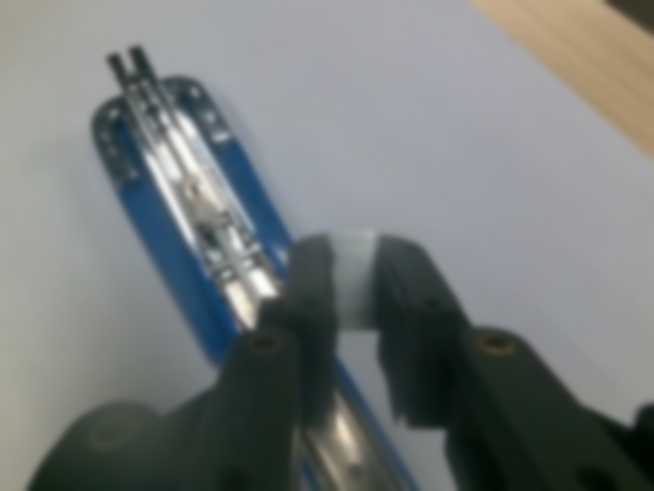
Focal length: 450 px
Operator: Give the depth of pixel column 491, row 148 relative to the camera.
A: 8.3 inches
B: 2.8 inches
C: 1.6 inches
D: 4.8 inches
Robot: A
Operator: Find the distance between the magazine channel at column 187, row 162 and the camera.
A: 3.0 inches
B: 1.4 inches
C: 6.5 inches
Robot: C
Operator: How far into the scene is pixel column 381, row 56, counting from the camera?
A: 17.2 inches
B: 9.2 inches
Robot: B
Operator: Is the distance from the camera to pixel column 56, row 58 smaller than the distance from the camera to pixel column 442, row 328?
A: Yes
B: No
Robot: B
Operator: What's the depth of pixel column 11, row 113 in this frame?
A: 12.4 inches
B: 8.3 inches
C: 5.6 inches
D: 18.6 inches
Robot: B
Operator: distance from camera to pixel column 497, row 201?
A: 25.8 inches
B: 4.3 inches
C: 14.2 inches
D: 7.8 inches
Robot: D
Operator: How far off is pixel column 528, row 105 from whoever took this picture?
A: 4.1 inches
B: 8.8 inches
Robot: B
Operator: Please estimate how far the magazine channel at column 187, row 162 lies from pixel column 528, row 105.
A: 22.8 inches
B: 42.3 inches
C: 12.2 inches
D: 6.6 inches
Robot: D
